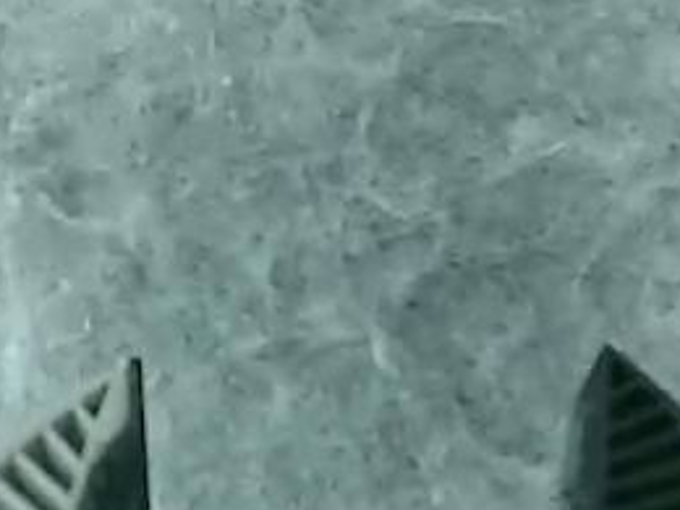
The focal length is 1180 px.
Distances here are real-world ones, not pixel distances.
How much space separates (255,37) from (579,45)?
4.9cm

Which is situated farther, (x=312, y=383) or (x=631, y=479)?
(x=312, y=383)

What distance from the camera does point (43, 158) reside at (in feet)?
0.567

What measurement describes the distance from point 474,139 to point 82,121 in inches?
2.30

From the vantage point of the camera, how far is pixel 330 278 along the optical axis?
0.565 ft

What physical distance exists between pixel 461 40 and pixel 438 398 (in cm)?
5.4

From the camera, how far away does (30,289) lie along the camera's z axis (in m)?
0.170

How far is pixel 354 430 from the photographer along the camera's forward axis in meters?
0.169

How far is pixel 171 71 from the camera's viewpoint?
176 mm

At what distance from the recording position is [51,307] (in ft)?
0.557

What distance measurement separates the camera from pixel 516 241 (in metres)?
0.175

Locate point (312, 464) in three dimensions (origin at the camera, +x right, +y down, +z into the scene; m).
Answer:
(-0.004, 0.030, 0.168)

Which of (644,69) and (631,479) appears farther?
(644,69)

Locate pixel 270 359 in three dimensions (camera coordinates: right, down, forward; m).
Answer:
(-0.010, 0.015, 0.170)

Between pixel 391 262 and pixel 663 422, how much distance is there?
0.064 meters

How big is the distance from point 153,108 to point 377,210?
0.037m

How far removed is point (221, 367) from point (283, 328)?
11mm

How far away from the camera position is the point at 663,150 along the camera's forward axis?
0.582 feet

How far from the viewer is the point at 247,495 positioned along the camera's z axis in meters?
0.167

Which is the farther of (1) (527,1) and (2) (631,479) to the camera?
(1) (527,1)

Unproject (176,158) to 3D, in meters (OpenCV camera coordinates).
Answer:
(-0.024, -0.014, 0.174)
